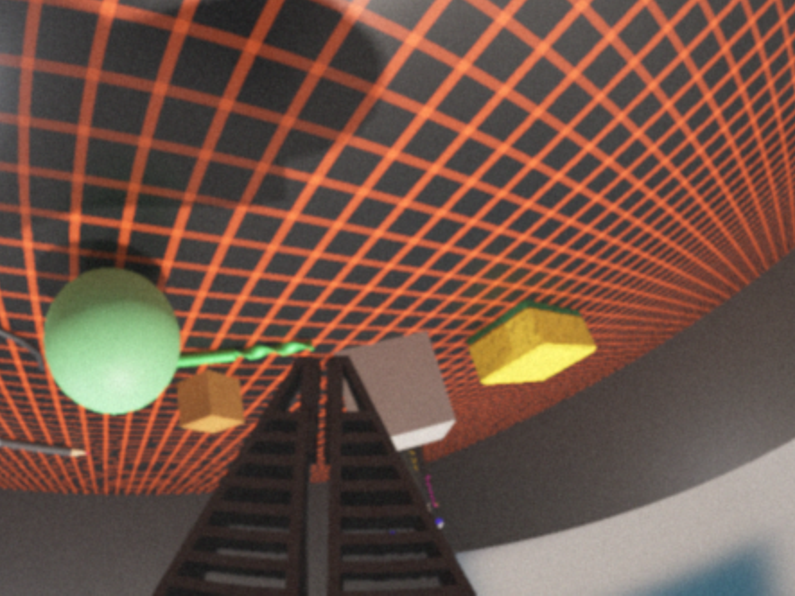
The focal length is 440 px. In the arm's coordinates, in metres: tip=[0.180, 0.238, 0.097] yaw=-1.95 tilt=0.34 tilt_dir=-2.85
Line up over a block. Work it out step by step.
Block: pixel (404, 388)
Where the gripper would land: (292, 198)
Gap right in the image ≈ 0.044 m
Gap up in the image ≈ -0.146 m
Image right, in the arm's axes = (cos(yaw), sin(yaw)) = (cos(-1.95), sin(-1.95)) = (-0.370, -0.929)
Image up, in the arm's axes = (-sin(yaw), cos(yaw)) = (0.929, -0.370)
Move = gap right × image right + gap up × image up = 0.044 × (-0.370, -0.929) + (-0.146) × (0.929, -0.370) = (-0.152, 0.013) m
Target = tip + move = (0.180, 0.238) + (-0.152, 0.013) = (0.028, 0.251) m
Distance to move = √((-0.152)² + 0.013²) = 0.153 m
Lined up to begin with (within 0.02 m)? 0.153 ≥ 0.02, so no
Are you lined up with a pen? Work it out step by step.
Pen: pixel (34, 446)
Where the gripper would land: (292, 198)
Gap right in the image ≈ -0.308 m
Gap up in the image ≈ -0.249 m
Image right, in the arm's axes = (cos(yaw), sin(yaw)) = (cos(-1.95), sin(-1.95)) = (-0.370, -0.929)
Image up, in the arm's axes = (-sin(yaw), cos(yaw)) = (0.929, -0.370)
Move = gap right × image right + gap up × image up = -0.308 × (-0.370, -0.929) + (-0.249) × (0.929, -0.370) = (-0.117, 0.378) m
Target = tip + move = (0.180, 0.238) + (-0.117, 0.378) = (0.063, 0.616) m
Distance to move = √((-0.117)² + 0.378²) = 0.396 m
Lined up (within 0.02 m)? 0.396 ≥ 0.02, so no
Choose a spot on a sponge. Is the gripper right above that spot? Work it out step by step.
Sponge: pixel (528, 343)
Where the gripper would land: (292, 198)
Gap right in the image ≈ 0.131 m
Gap up in the image ≈ -0.139 m
Image right, in the arm's axes = (cos(yaw), sin(yaw)) = (cos(-1.95), sin(-1.95)) = (-0.370, -0.929)
Image up, in the arm's axes = (-sin(yaw), cos(yaw)) = (0.929, -0.370)
Move = gap right × image right + gap up × image up = 0.131 × (-0.370, -0.929) + (-0.139) × (0.929, -0.370) = (-0.178, -0.070) m
Target = tip + move = (0.180, 0.238) + (-0.178, -0.070) = (0.002, 0.168) m
Distance to move = √((-0.178)² + (-0.070)²) = 0.191 m
Lined up (within 0.02 m)? 0.191 ≥ 0.02, so no
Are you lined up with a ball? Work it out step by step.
Ball: pixel (112, 340)
Where the gripper would land: (292, 198)
Gap right in the image ≈ -0.069 m
Gap up in the image ≈ -0.005 m
Image right, in the arm's axes = (cos(yaw), sin(yaw)) = (cos(-1.95), sin(-1.95)) = (-0.370, -0.929)
Image up, in the arm's axes = (-sin(yaw), cos(yaw)) = (0.929, -0.370)
Move = gap right × image right + gap up × image up = -0.069 × (-0.370, -0.929) + (-0.005) × (0.929, -0.370) = (0.021, 0.066) m
Target = tip + move = (0.180, 0.238) + (0.021, 0.066) = (0.201, 0.304) m
Distance to move = √(0.021² + 0.066²) = 0.069 m
Lined up (within 0.02 m)? 0.069 ≥ 0.02, so no
